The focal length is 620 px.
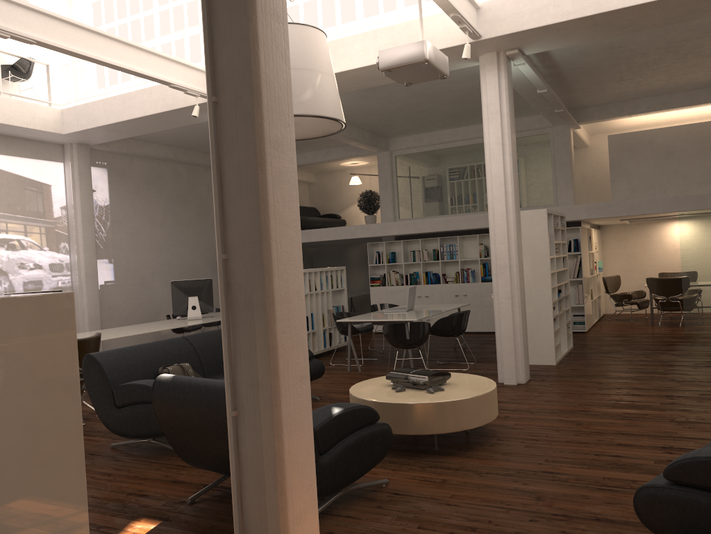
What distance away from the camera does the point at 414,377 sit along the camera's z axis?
670cm

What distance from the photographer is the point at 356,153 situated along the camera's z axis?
1753 cm

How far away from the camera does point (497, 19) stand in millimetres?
8509

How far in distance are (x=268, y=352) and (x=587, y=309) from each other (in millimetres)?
12698

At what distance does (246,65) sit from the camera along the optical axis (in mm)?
3618

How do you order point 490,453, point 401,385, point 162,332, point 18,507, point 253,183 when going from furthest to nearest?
1. point 162,332
2. point 401,385
3. point 490,453
4. point 253,183
5. point 18,507

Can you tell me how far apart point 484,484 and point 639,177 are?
38.3ft

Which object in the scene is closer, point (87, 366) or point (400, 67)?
point (400, 67)

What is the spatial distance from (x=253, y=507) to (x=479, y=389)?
338 centimetres

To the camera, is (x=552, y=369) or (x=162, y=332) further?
(x=162, y=332)

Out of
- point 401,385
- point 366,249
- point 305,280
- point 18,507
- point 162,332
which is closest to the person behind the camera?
point 18,507

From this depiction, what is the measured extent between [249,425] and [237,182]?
146 centimetres

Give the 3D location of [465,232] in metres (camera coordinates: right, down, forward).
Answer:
(2.89, -0.90, 16.16)

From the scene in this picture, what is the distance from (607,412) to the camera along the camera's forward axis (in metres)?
7.38

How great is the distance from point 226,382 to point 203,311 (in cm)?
1025

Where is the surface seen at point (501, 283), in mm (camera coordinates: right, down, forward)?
(2206, 246, 9294)

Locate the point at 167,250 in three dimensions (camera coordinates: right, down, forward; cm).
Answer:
(-500, -43, 1640)

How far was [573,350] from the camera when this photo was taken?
39.7 ft

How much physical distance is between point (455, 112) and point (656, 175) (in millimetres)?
4996

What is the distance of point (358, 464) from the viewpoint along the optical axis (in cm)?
501

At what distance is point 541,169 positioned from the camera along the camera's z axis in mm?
15367

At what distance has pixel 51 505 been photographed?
3228 mm
